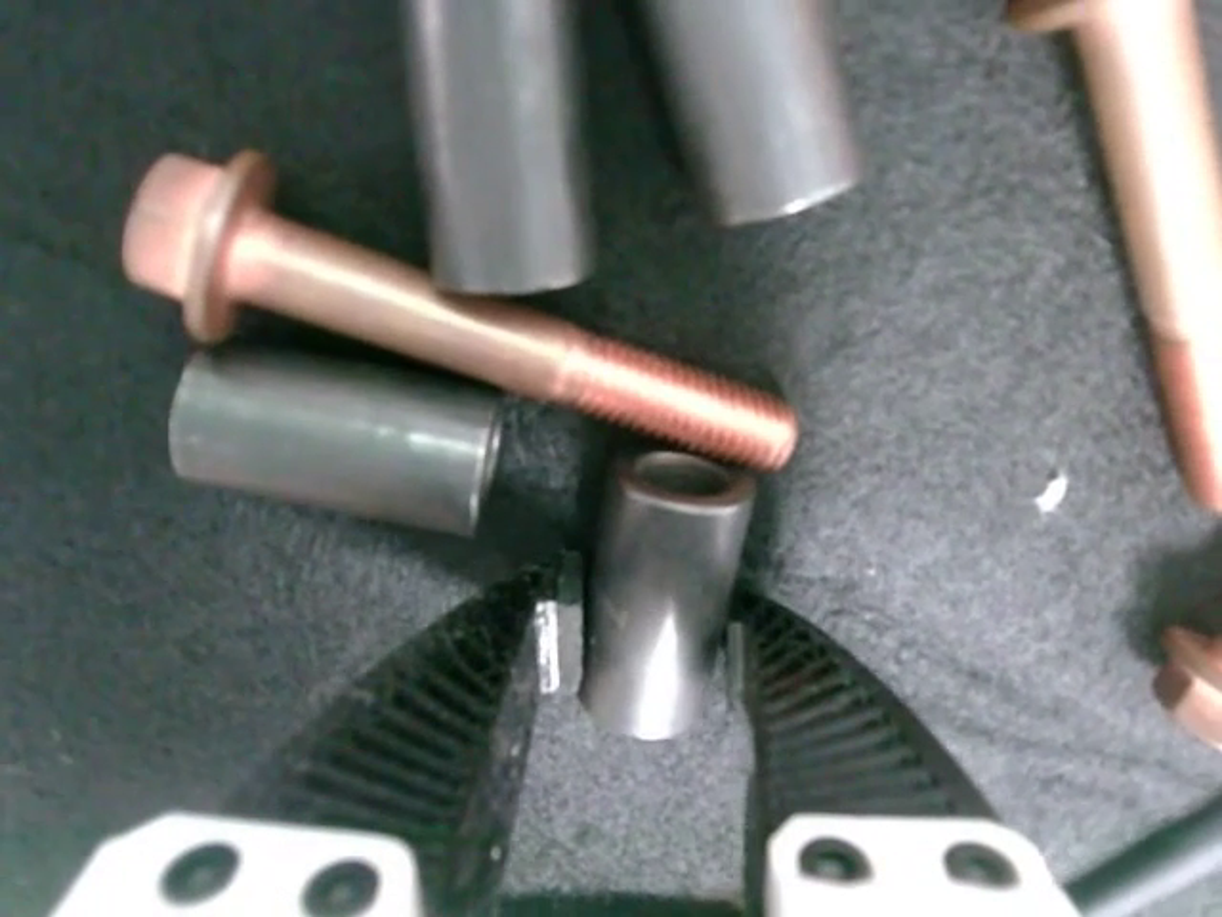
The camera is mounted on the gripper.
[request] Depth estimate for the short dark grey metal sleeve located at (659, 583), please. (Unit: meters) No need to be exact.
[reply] Somewhere near 0.12 meters.
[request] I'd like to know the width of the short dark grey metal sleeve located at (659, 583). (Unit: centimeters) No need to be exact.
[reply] It's about 2 centimeters across.
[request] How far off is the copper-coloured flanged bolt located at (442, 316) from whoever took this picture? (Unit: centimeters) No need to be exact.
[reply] Its depth is about 12 centimeters.
